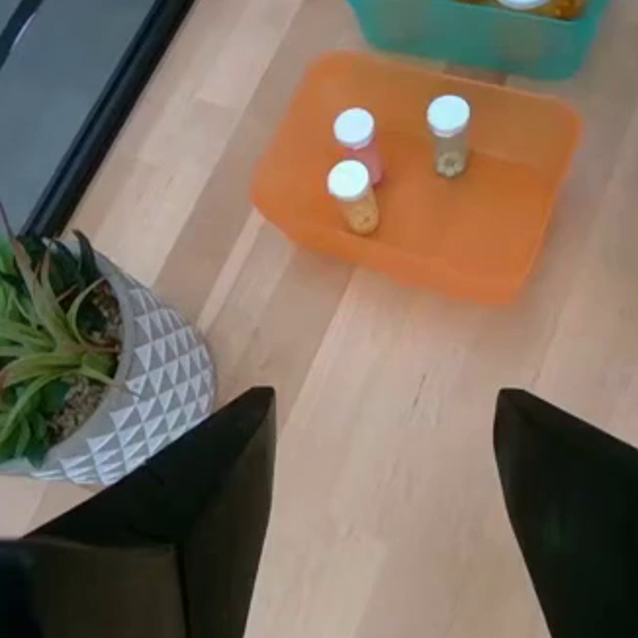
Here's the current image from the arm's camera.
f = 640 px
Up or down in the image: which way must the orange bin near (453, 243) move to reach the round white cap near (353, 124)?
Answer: Up
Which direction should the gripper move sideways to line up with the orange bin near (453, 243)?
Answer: Right
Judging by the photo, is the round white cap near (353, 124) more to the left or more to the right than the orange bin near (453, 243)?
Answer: Left
